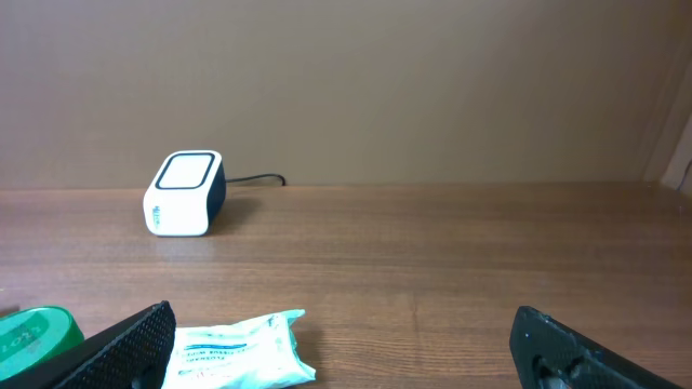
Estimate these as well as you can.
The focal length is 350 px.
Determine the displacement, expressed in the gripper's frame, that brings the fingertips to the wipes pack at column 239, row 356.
8.1 centimeters to the left / 15.7 centimeters down / 12.2 centimeters forward
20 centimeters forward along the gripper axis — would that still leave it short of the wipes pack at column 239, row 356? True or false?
false
